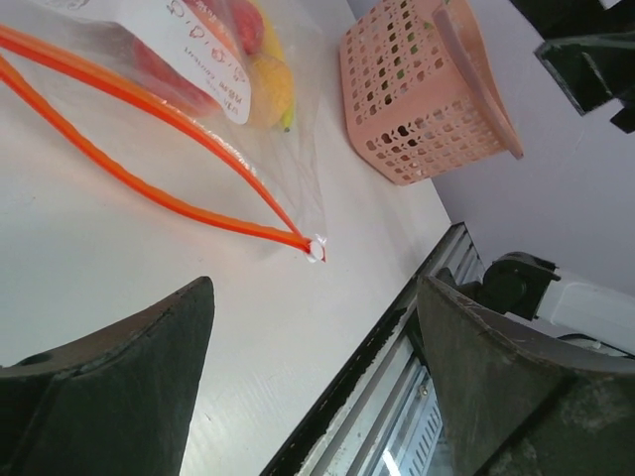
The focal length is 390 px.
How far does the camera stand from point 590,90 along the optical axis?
12.24 inches

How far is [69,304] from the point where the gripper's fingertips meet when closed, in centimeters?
13.5

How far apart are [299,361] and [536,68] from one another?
2.104 feet

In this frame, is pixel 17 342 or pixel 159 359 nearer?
pixel 159 359

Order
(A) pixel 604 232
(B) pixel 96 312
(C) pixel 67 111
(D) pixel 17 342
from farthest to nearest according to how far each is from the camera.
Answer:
(A) pixel 604 232, (C) pixel 67 111, (B) pixel 96 312, (D) pixel 17 342

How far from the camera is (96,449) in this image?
0.234 feet

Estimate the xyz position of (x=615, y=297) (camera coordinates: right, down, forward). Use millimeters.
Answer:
(312, 62, 403)

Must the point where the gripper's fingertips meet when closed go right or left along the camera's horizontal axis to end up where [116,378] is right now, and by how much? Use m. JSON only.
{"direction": "left", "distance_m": 0.039}

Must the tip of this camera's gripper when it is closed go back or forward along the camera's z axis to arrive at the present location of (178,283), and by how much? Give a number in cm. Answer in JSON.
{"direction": "forward", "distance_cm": 9.9}

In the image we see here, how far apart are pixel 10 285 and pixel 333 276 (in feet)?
0.852

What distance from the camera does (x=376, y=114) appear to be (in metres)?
0.465

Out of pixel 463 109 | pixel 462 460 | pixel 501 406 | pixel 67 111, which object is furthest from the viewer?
pixel 463 109

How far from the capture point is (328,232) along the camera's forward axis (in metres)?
0.403

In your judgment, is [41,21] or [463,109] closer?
[41,21]

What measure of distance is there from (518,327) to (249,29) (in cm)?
32.3

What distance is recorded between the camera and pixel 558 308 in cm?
42.5

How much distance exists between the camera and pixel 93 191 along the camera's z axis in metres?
0.225

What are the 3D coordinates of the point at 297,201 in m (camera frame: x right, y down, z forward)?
(-0.017, -0.028, 0.289)

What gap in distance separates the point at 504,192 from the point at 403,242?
0.318 m

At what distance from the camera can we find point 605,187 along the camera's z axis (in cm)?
65.2

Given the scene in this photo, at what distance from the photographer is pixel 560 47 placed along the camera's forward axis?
0.923 feet

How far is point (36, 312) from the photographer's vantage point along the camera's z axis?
0.183 metres

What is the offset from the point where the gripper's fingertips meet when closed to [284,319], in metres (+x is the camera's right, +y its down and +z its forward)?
(-0.027, 0.047, 0.162)

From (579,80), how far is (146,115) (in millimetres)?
334

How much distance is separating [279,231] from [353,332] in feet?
0.490

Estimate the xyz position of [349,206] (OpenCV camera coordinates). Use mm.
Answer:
(34, -38, 455)

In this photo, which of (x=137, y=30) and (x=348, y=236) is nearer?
(x=137, y=30)
